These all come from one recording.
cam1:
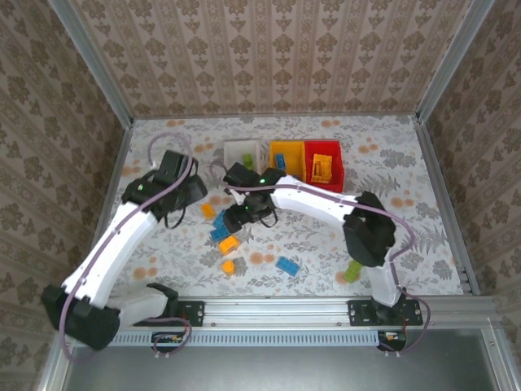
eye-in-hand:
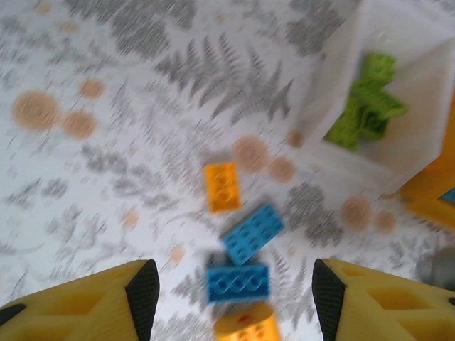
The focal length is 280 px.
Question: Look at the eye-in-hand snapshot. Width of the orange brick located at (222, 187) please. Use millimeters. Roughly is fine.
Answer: 32 millimeters, roughly.

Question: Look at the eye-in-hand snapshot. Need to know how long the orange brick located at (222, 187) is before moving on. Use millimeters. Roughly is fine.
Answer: Probably 48 millimeters.

